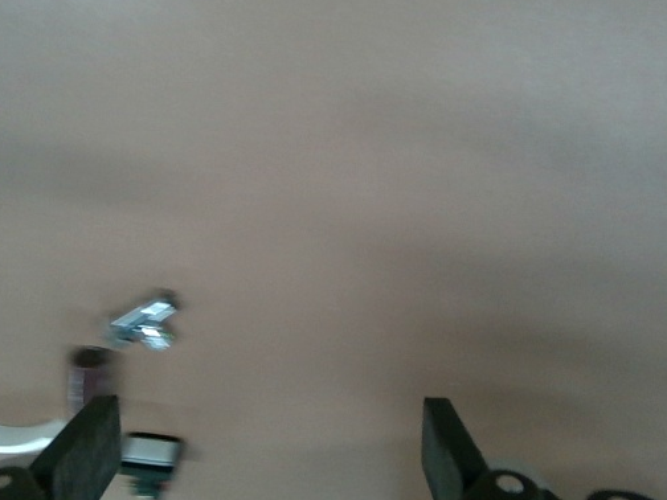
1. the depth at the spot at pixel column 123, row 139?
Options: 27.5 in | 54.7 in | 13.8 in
13.8 in
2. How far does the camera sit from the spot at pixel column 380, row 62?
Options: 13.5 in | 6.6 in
13.5 in
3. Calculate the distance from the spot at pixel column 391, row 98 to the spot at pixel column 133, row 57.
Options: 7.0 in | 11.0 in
7.0 in
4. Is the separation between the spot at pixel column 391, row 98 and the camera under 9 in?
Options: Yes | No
No
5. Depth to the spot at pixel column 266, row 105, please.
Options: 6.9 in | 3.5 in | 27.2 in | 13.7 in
13.7 in
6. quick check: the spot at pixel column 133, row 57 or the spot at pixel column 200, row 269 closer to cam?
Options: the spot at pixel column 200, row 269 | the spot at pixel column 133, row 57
the spot at pixel column 133, row 57
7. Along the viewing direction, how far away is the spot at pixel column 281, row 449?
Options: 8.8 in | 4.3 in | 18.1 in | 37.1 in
18.1 in
